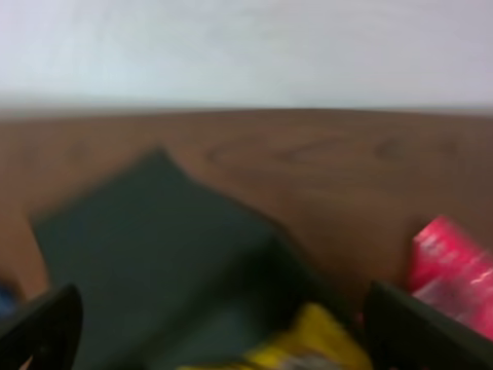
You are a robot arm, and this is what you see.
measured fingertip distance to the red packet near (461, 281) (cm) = 35
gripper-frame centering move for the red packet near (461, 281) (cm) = right: 25, down: 16
